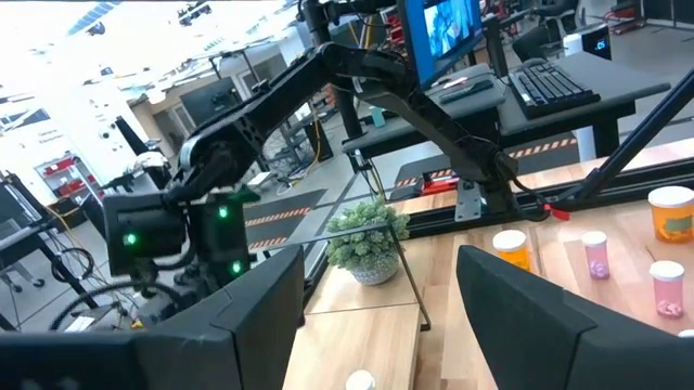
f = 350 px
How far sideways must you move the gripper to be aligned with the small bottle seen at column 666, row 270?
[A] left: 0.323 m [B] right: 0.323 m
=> [B] right: 0.323 m
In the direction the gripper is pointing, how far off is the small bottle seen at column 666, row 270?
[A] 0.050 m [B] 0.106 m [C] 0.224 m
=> [C] 0.224 m
